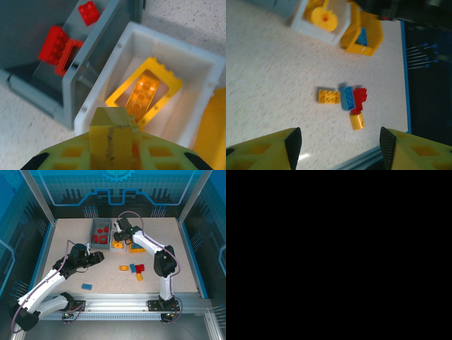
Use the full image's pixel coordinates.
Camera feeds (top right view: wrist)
The yellow bin located at (372,42) is to the right of the end effector, true? Yes or no? -> yes
How far the fingers are from the small yellow brick located at (357,120)? A rough figure will do. -> 0.31 meters
Compute the lateral displacement of the red brick located at (359,99) from the center of the fingertips. A rough figure will do. -> 0.06 meters right
Looking at the image, is the orange brick located at (329,96) situated on the gripper's left or right? -> left
From the tips of the fingers, how far forward along the approach axis is the yellow bin located at (372,42)? A rough figure will do. -> 0.39 meters
Along the approach direction, how far must the gripper still advance to reach the orange brick located at (329,96)? A rough figure will do. -> 0.22 meters
